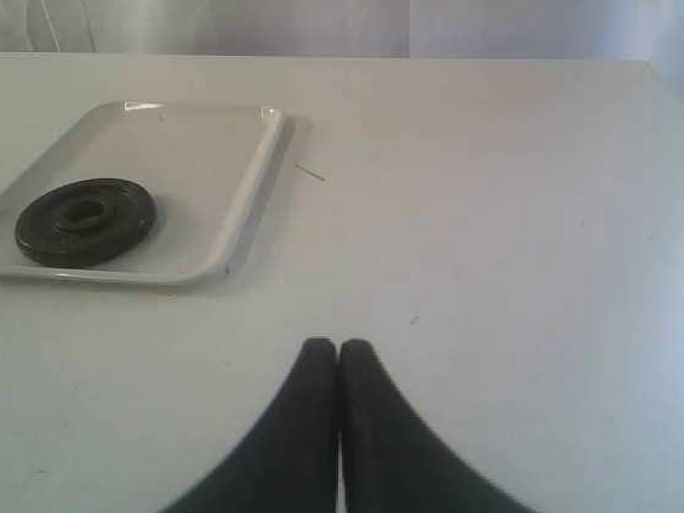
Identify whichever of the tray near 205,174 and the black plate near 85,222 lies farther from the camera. tray
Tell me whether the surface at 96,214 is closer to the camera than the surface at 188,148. Yes.
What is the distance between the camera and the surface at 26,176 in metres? 0.454
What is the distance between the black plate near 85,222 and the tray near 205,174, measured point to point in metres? 0.104
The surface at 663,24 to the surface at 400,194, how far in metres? 0.369
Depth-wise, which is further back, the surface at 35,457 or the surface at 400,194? surface at 400,194
